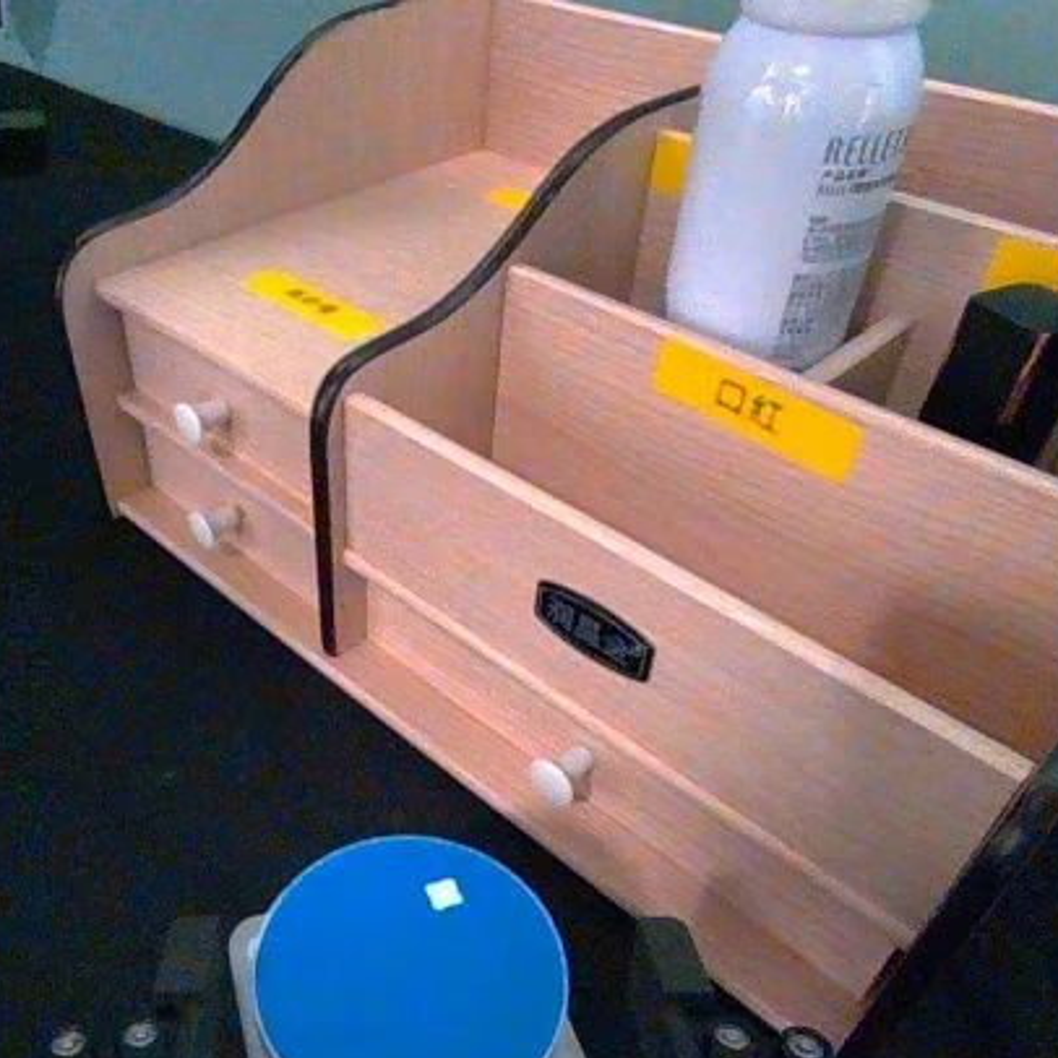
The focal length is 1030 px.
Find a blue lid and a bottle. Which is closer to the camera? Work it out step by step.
Blue lid: at (413, 983), depth ≈ 17.1 cm
Bottle: at (816, 79), depth ≈ 20.0 cm
Depths: 17.1 < 20.0
Closer: blue lid
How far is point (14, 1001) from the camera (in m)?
0.229
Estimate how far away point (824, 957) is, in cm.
21.7
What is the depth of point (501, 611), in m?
0.235
